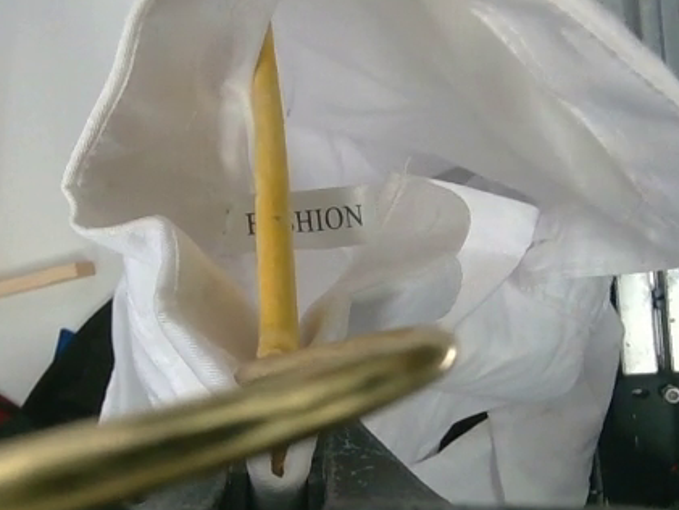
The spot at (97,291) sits 54.0 cm from the camera.
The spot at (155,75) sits 12.3 cm from the camera.
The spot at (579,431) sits 41.0 cm from the camera.
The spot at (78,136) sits 54.0 cm from the camera.
